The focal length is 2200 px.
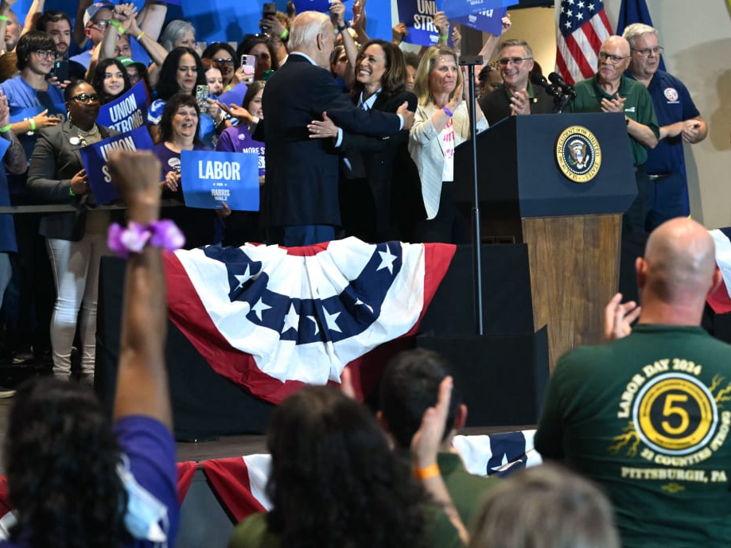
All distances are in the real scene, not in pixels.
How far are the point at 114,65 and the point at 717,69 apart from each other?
7347 millimetres

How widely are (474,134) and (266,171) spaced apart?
229 cm

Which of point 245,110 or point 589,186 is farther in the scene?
point 245,110

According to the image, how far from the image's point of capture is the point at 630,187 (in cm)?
1159

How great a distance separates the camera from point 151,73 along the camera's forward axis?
52.2ft

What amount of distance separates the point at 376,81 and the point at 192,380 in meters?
3.87

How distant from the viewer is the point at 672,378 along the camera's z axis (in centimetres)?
507

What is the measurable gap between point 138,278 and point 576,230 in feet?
24.6

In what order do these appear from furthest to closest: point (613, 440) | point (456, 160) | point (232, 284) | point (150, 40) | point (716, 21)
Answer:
point (716, 21)
point (150, 40)
point (456, 160)
point (232, 284)
point (613, 440)

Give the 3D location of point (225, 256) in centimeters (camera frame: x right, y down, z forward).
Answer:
(-67, -8, 1051)

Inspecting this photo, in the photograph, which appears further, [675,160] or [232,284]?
[675,160]

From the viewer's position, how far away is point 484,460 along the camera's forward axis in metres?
9.45

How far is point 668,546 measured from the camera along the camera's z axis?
5.09 metres

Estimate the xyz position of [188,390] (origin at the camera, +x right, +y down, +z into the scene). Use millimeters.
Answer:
(-818, 538, 10201)

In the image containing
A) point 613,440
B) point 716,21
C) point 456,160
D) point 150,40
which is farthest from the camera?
point 716,21

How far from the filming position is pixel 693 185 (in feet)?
65.5

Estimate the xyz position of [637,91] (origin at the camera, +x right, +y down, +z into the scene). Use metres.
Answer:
(1.76, -1.18, 14.24)

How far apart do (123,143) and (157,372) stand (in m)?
8.02

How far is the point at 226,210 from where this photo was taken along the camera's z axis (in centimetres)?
1269

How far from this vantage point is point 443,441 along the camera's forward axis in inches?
199

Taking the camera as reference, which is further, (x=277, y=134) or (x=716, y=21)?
(x=716, y=21)

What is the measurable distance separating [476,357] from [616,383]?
16.6 feet

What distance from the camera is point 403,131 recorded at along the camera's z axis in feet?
43.9
